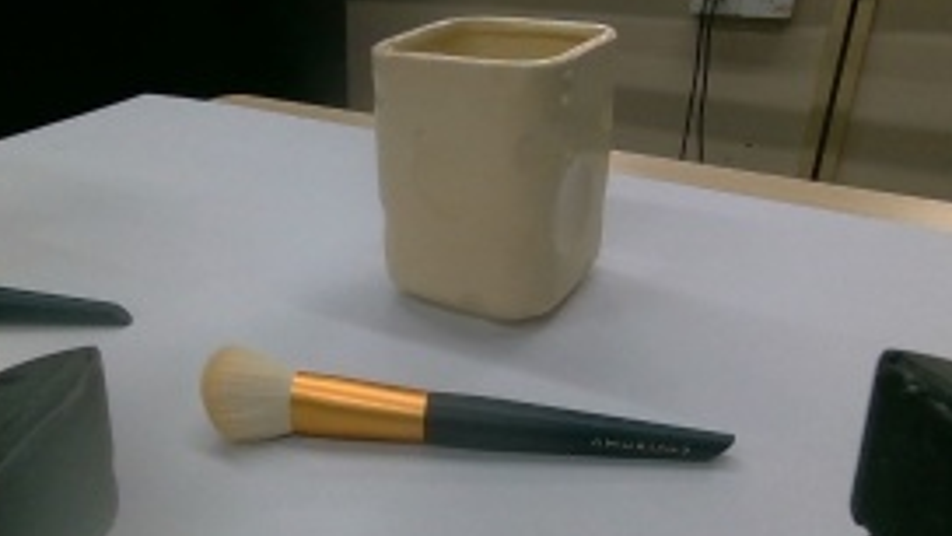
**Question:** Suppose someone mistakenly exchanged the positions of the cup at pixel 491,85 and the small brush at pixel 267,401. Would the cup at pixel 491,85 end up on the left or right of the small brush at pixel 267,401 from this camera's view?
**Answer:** left

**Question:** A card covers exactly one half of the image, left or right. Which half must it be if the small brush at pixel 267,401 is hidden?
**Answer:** left

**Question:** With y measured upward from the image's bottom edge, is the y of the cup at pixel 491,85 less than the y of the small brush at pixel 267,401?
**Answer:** no

